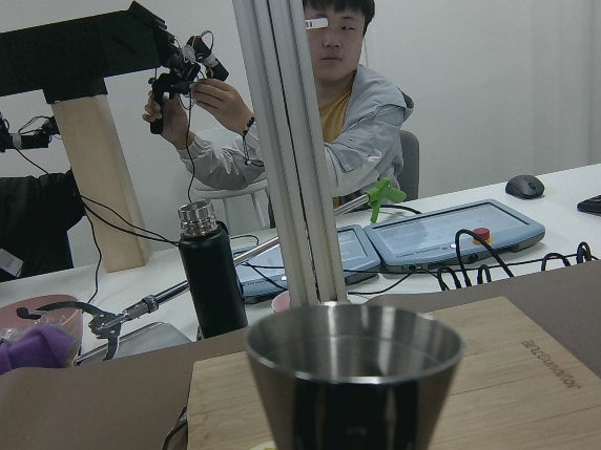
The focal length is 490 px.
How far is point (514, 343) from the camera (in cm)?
43.3
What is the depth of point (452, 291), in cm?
57.1
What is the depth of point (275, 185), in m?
0.489
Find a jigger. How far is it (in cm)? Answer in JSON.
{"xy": [339, 426], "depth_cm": 17.1}
